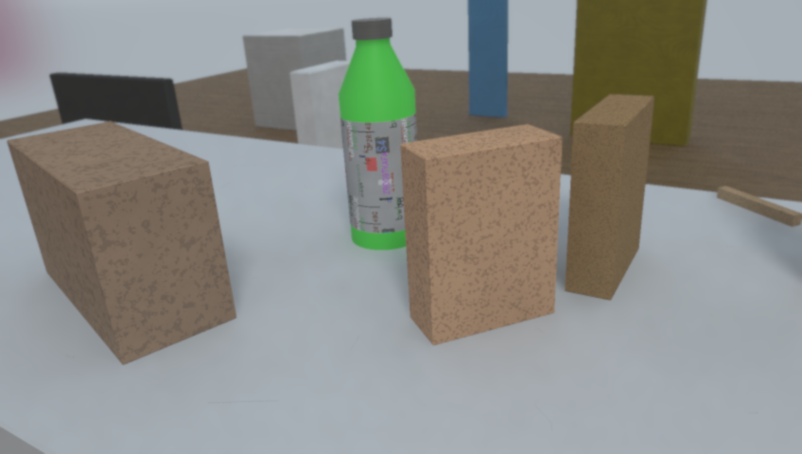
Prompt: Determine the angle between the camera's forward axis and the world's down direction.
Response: 68°

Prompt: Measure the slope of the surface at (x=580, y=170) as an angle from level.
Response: 90°

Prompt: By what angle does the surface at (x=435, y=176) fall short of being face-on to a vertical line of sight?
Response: 90°

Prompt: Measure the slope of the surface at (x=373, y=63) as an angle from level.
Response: 64°

